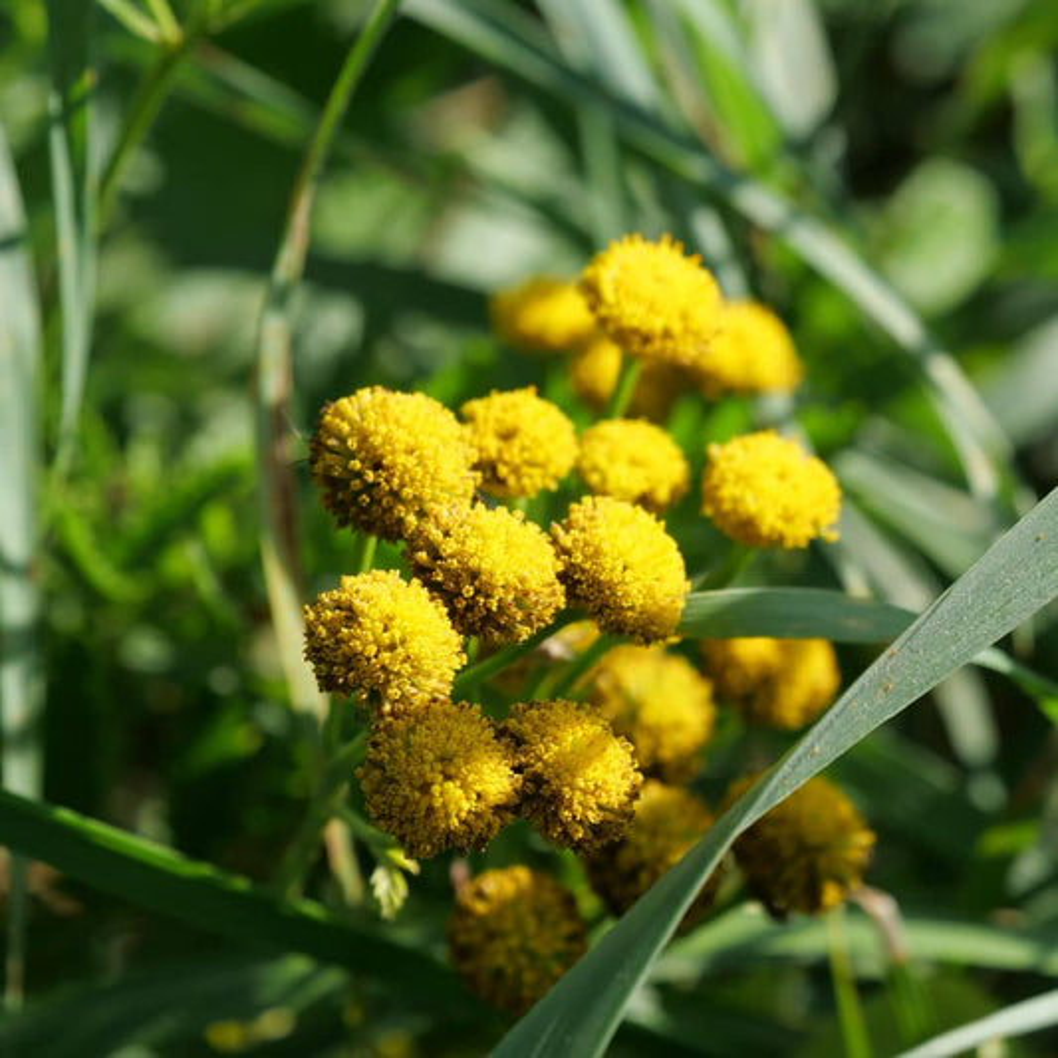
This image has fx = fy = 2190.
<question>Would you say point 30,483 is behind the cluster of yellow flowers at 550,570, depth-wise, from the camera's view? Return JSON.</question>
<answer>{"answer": true}</answer>
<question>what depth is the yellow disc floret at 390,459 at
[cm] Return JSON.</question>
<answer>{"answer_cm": 13.5}</answer>
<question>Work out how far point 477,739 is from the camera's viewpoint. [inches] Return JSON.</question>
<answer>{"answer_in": 5.1}</answer>
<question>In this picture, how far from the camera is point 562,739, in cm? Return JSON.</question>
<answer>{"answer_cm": 13.0}</answer>
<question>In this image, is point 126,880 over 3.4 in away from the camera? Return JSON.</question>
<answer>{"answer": true}</answer>
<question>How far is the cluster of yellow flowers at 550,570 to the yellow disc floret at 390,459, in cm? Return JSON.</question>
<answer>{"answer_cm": 1.2}</answer>
